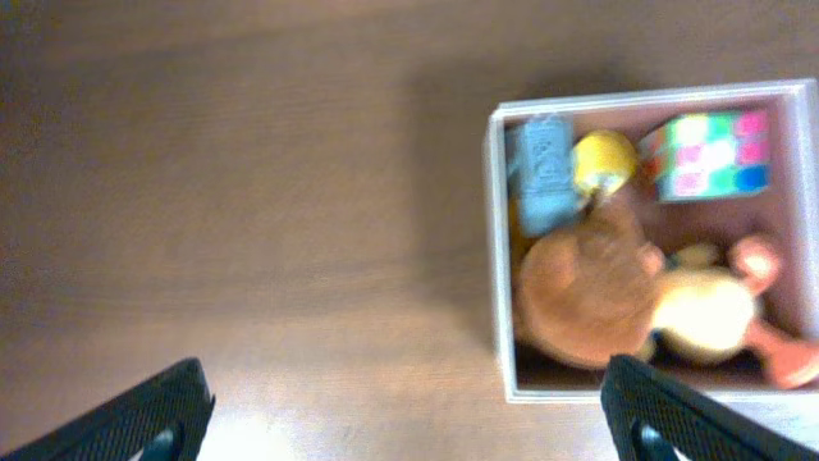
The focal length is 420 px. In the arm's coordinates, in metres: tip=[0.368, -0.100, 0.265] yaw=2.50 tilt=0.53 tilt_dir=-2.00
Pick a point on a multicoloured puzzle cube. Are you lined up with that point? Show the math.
Multicoloured puzzle cube: at (704, 153)
Where the gripper would land: (447, 288)
Gap right in the image ≈ 0.184 m
Gap up in the image ≈ 0.103 m
Image right, in the arm's axes = (cos(yaw), sin(yaw)) = (cos(2.50), sin(2.50)) = (-0.801, 0.598)
Image up, in the arm's axes = (-sin(yaw), cos(yaw)) = (-0.598, -0.801)
Move = gap right * image right + gap up * image up = 0.184 * (-0.801, 0.598) + 0.103 * (-0.598, -0.801) = (-0.209, 0.028) m
Target = tip + move = (0.368, -0.100) + (-0.209, 0.028) = (0.159, -0.072) m
Length of the move = sqrt((-0.209)^2 + 0.028^2) = 0.211 m
Lined up (within 0.02 m)? 0.211 >= 0.02, so no
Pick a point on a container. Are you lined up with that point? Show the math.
Container: at (781, 211)
Where the gripper would land: (447, 288)
Gap right in the image ≈ 0.225 m
Gap up in the image ≈ 0.061 m
Image right, in the arm's axes = (cos(yaw), sin(yaw)) = (cos(2.50), sin(2.50)) = (-0.801, 0.598)
Image up, in the arm's axes = (-sin(yaw), cos(yaw)) = (-0.598, -0.801)
Move = gap right * image right + gap up * image up = 0.225 * (-0.801, 0.598) + 0.061 * (-0.598, -0.801) = (-0.217, 0.086) m
Target = tip + move = (0.368, -0.100) + (-0.217, 0.086) = (0.151, -0.014) m
Length of the move = sqrt((-0.217)^2 + 0.086^2) = 0.233 m
Lined up (within 0.02 m)? 0.233 >= 0.02, so no
